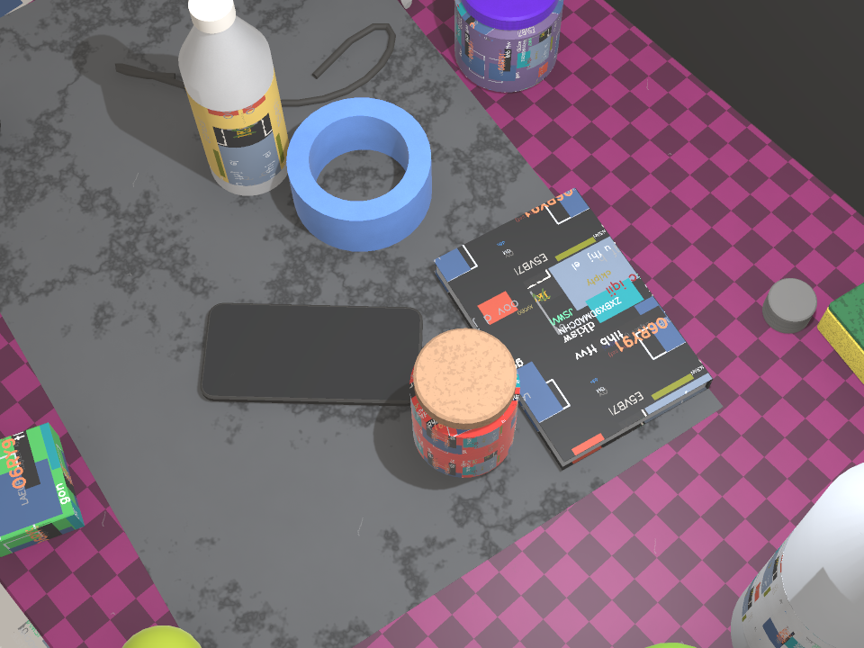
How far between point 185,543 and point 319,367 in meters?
0.158

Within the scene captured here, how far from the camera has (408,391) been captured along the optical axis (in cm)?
97.2

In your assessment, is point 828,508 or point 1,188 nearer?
point 828,508

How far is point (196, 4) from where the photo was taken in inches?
35.01

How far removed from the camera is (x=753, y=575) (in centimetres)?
92.0

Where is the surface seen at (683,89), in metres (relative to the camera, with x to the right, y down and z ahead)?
(0.205, -0.191, 1.091)

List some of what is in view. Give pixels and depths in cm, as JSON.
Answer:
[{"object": "book", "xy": [573, 326], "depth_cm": 98.1}, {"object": "bottle", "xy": [234, 99], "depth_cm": 93.6}]

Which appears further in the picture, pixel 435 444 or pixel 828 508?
pixel 435 444

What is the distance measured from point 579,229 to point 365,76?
0.740 feet

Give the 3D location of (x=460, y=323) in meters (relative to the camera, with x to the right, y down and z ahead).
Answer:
(0.021, 0.000, 1.004)

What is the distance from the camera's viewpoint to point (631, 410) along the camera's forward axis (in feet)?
3.123

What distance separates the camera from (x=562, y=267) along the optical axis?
1.001 m

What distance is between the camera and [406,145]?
3.339 feet

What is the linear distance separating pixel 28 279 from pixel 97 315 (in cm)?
6.4

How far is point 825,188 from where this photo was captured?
1.049 metres

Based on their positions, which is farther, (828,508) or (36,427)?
(36,427)

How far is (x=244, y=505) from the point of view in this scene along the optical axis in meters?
0.946

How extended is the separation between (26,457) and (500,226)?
1.260ft
